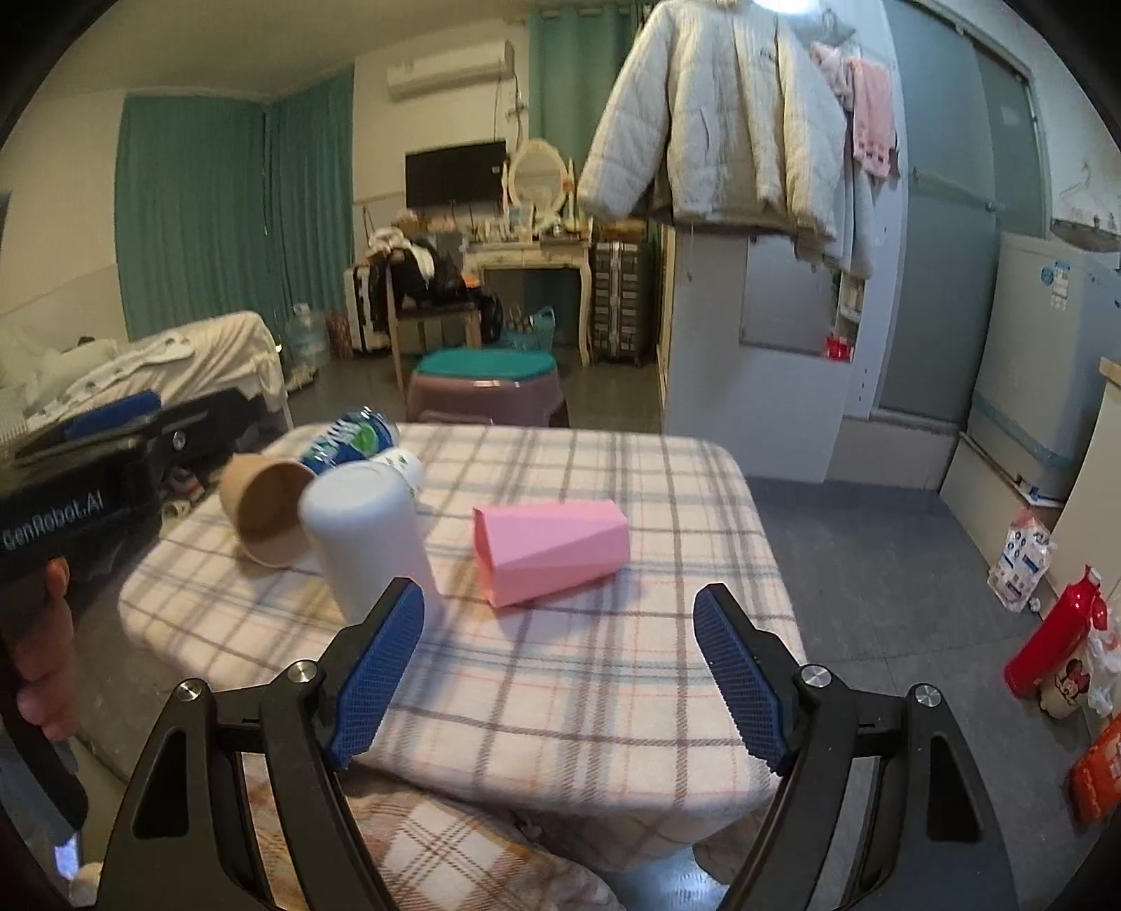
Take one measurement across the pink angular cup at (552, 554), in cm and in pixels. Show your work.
True size ≈ 5.8 cm
Edge pixels: (549, 503), (555, 592)
Apparent size = √((555 − 549)² + (592 − 503)²) = 89 px
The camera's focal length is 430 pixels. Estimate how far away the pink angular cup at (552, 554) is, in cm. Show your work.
Depth = focal length × true size / apparent size = 430 × 5.8 / 89 = 28.0 cm
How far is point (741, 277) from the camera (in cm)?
106.2
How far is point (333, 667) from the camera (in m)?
0.071
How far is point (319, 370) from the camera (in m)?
2.592
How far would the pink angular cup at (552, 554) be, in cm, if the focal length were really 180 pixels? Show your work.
Depth = focal length × true size / apparent size = 180 × 5.8 / 89 = 11.7 cm
